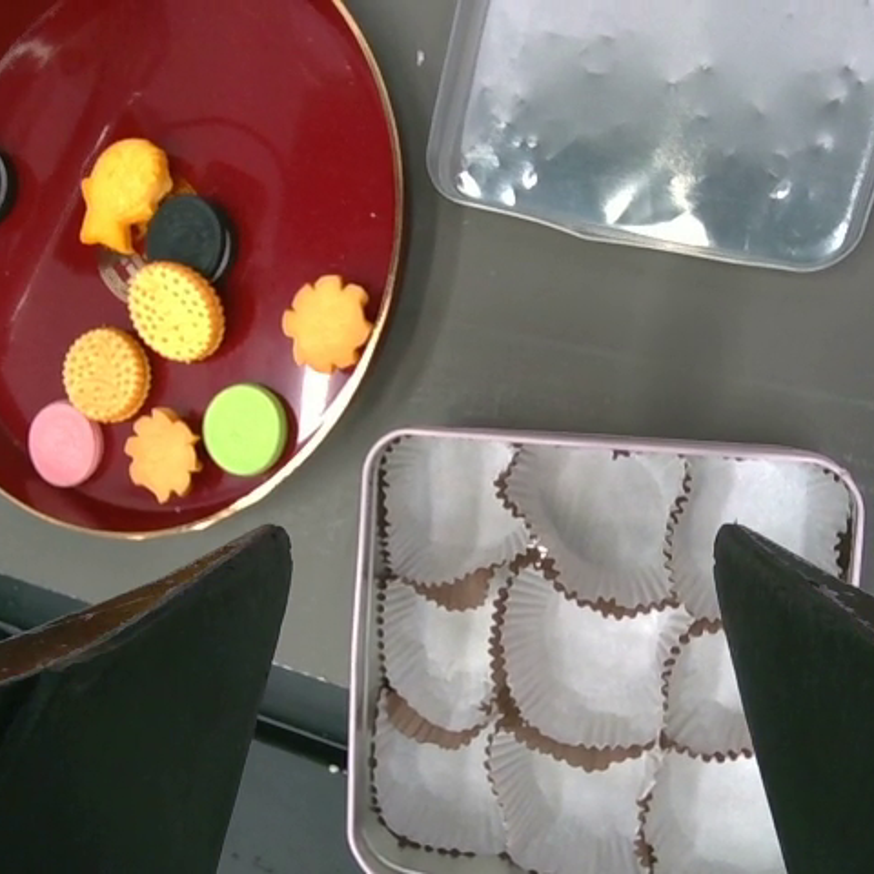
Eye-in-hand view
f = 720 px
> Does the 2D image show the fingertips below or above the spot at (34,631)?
Above
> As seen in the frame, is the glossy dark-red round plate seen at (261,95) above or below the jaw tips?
Above
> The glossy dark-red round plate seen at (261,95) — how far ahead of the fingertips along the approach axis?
About 27.2 centimeters
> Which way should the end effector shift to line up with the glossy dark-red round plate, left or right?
Left
